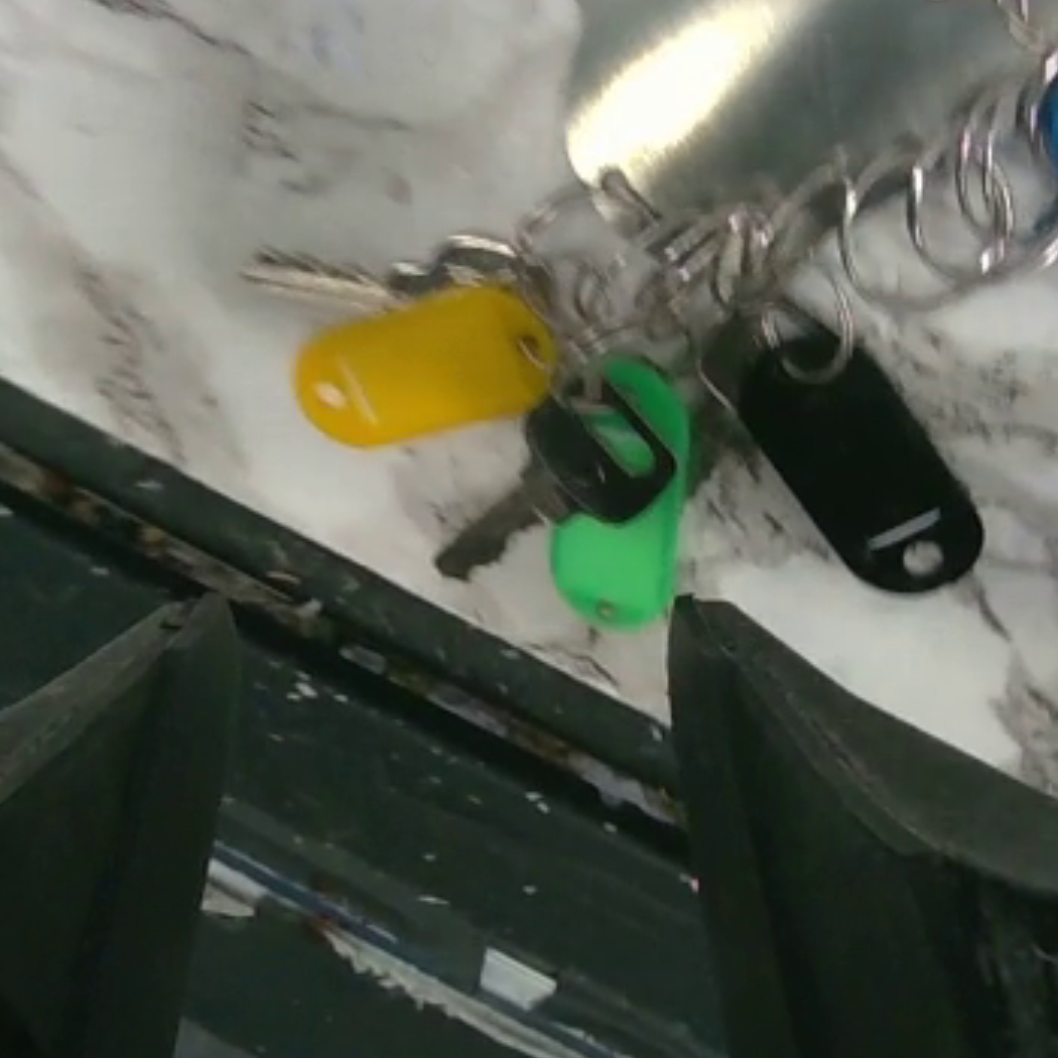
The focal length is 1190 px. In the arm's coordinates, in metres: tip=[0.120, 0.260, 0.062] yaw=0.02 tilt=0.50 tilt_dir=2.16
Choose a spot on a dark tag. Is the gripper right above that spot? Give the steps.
Dark tag: at (841, 439)
Going straight down, the gripper lands at: (549, 457)
Offset right in the image ≈ 0.045 m
Offset up in the image ≈ 0.008 m
Image right, in the arm's axes = (cos(yaw), sin(yaw)) = (cos(0.02), sin(0.02)) = (1.000, 0.020)
Image up, in the arm's axes = (-sin(yaw), cos(yaw)) = (-0.020, 1.000)
Move = offset right × image right + offset up × image up = 0.045 × (1.000, 0.020) + 0.008 × (-0.020, 1.000) = (0.045, 0.009) m
Goal = tip + move = (0.120, 0.260) + (0.045, 0.009) = (0.165, 0.269) m
Length of the move = √(0.045² + 0.009²) = 0.046 m
Lined up (within 0.02 m)? 0.046 ≥ 0.02, so no
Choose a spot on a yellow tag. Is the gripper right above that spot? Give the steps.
Yellow tag: at (467, 355)
Going straight down, the gripper lands at: (549, 457)
Offset right in the image ≈ -0.014 m
Offset up in the image ≈ 0.016 m
Image right, in the arm's axes = (cos(yaw), sin(yaw)) = (cos(0.02), sin(0.02)) = (1.000, 0.020)
Image up, in the arm's axes = (-sin(yaw), cos(yaw)) = (-0.020, 1.000)
Move = offset right × image right + offset up × image up = -0.014 × (1.000, 0.020) + 0.016 × (-0.020, 1.000) = (-0.014, 0.016) m
Goal = tip + move = (0.120, 0.260) + (-0.014, 0.016) = (0.106, 0.276) m
Length of the move = √((-0.014)² + 0.016²) = 0.021 m
Lined up (within 0.02 m)? 0.021 ≥ 0.02, so no
